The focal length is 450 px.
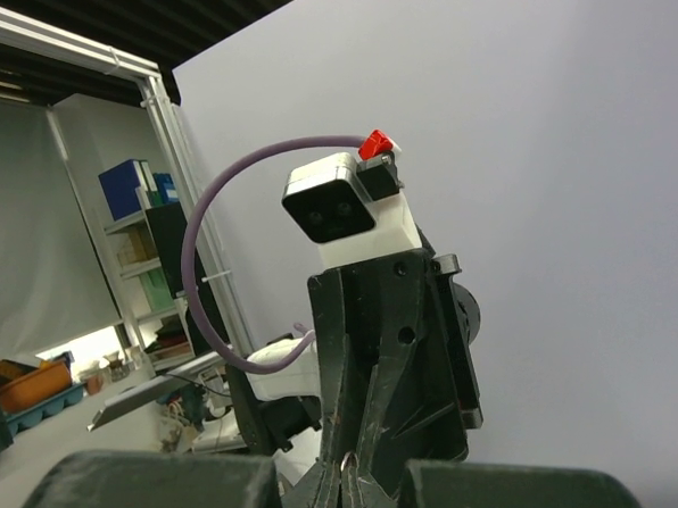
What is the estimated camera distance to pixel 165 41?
2371 mm

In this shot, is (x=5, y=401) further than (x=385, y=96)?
Yes

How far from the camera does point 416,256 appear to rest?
202 millimetres

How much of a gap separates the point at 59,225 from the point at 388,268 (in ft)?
7.965

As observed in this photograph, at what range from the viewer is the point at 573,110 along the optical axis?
596 millimetres

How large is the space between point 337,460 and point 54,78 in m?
2.700

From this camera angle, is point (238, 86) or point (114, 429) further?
point (114, 429)

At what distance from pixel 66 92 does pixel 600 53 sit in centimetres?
255.9

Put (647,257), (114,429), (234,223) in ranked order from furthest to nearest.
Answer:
1. (114,429)
2. (234,223)
3. (647,257)

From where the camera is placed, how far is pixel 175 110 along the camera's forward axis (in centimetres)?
77.5

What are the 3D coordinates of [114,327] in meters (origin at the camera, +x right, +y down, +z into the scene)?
(-1.152, 0.379, 2.289)

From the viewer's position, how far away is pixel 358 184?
0.221 metres

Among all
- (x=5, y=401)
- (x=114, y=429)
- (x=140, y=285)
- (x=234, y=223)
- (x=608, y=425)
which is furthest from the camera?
(x=140, y=285)

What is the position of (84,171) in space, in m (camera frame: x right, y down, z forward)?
(-1.312, -0.429, 2.301)

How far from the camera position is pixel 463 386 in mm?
208

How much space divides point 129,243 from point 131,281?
0.202 m

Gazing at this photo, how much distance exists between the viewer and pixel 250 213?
2.561ft

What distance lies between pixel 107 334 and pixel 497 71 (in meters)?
2.237

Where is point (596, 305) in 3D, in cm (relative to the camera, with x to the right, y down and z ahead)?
(37.0, 7.3, 63.6)

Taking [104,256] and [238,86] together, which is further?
[104,256]

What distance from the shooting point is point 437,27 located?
62.9 centimetres

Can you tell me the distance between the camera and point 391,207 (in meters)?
0.229

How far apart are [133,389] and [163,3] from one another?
6.399 ft
